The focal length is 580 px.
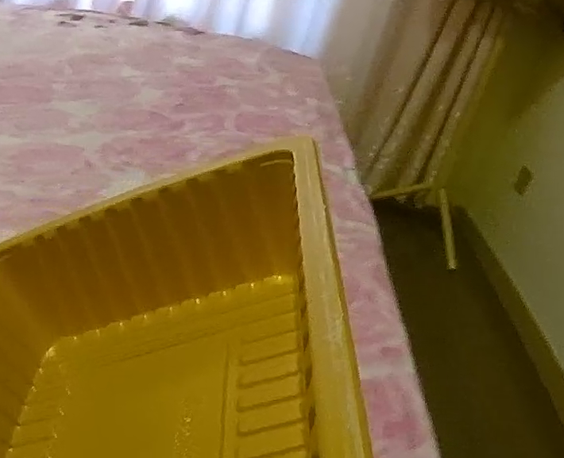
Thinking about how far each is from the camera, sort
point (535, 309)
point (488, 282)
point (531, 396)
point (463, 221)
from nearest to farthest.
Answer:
point (531, 396), point (535, 309), point (488, 282), point (463, 221)

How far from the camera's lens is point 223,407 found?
219 millimetres

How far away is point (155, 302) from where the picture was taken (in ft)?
0.960

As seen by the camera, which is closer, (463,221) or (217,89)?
(217,89)

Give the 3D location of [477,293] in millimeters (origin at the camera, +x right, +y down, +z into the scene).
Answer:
(606, 188, 1768)

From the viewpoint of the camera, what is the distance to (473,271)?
1.884 m

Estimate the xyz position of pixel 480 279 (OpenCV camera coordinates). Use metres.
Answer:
(0.645, 0.152, 1.856)

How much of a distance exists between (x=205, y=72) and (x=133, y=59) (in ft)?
0.419

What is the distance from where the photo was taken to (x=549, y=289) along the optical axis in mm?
1553

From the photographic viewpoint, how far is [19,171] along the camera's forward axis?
533mm

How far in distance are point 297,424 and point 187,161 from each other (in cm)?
46.7

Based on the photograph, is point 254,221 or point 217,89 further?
point 217,89

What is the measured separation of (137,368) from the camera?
0.258 metres

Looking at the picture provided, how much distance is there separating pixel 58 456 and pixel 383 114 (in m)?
1.850

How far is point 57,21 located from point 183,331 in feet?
3.540

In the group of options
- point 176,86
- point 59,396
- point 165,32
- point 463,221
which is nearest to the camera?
point 59,396

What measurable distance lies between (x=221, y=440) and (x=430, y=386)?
1221 millimetres

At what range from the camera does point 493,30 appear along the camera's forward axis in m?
1.747

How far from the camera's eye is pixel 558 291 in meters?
1.510

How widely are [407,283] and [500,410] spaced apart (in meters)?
0.506

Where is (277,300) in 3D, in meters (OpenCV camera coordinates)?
(-0.002, 0.033, 0.270)

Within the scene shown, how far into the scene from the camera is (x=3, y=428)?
23.9 centimetres

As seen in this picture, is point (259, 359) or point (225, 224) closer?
point (259, 359)
